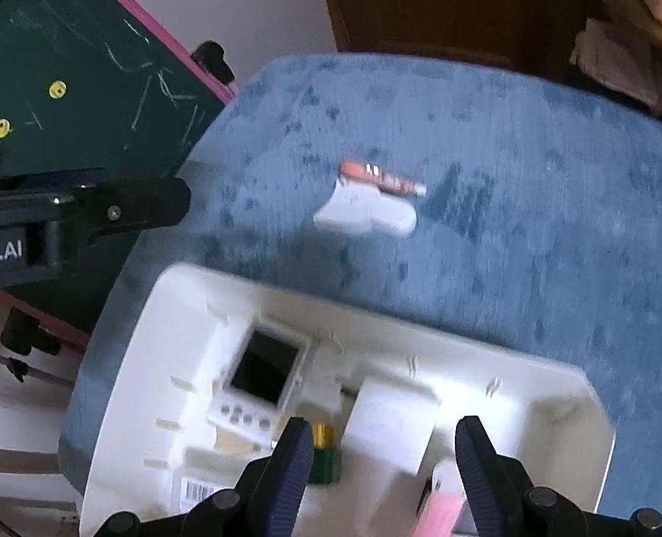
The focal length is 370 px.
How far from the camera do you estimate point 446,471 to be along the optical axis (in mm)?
190

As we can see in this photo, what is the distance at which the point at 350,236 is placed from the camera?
333 millimetres

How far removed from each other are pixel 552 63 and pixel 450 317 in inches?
49.73

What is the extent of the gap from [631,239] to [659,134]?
20.3cm

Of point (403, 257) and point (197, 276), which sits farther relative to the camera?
point (403, 257)

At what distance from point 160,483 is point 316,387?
0.559 ft

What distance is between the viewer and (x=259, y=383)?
0.812 feet

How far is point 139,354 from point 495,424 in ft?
0.87

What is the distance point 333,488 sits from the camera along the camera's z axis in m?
0.24

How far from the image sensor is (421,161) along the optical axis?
1.174 ft

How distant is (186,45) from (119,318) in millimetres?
785

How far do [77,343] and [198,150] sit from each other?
1.100 ft

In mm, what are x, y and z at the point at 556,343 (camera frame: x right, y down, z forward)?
(171, 53, 244)

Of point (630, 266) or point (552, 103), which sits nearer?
point (630, 266)

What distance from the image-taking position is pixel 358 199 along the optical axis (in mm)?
329

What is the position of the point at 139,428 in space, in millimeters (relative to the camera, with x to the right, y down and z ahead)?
(-155, 116, 246)

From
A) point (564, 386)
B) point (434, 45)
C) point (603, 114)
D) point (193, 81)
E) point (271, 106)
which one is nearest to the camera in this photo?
point (564, 386)

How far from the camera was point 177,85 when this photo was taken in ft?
1.86

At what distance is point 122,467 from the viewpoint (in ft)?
0.75

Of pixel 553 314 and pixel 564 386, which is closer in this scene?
pixel 564 386

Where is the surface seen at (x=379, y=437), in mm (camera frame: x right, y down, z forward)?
(29, 107, 219)

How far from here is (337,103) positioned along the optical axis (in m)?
0.43

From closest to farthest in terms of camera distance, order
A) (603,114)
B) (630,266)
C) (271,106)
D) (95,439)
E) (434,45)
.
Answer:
(630,266), (95,439), (603,114), (271,106), (434,45)
